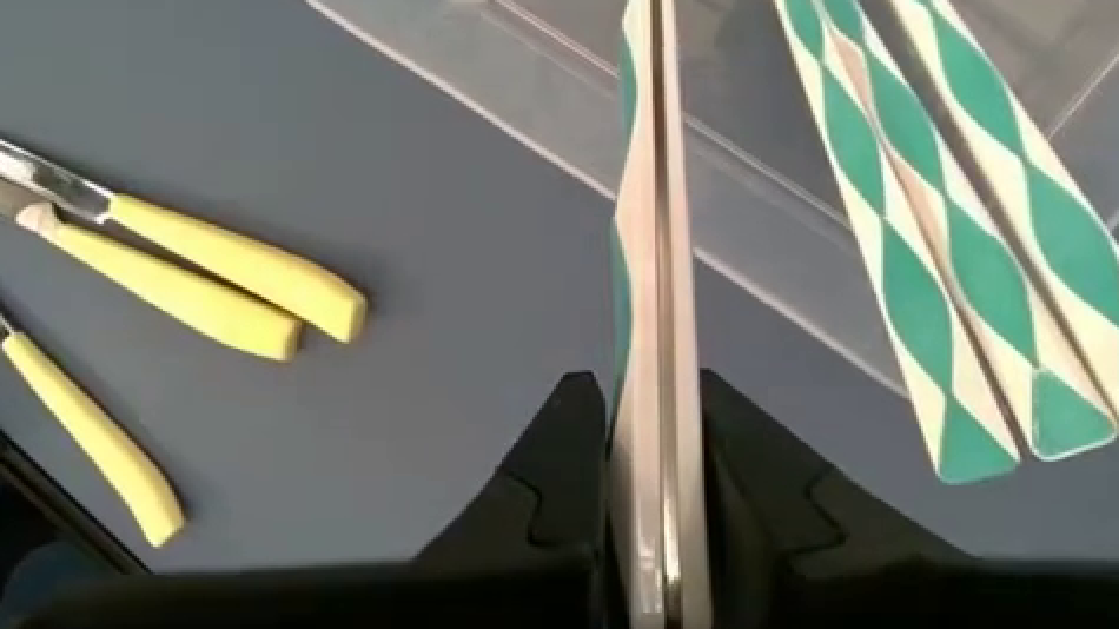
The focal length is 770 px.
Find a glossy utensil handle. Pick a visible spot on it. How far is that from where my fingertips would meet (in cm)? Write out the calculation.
Where the fingertips would meet: at (652, 412), depth: about 10.9 cm
Glossy utensil handle: at (116, 455), depth: about 32.7 cm
Ahead = object depth - fingertip depth = 32.7 - 10.9 = 21.8 cm
Right of the fingertips: about -20.8 cm
Down from the fingertips: about 5.6 cm
Distance = sqrt(ahead^2 + right^2 + down^2) = sqrt(21.8^2 + (-20.8)^2 + 5.6^2) = 30.6 cm
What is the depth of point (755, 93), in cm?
22.1
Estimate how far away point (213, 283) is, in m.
0.290
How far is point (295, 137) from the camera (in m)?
0.272
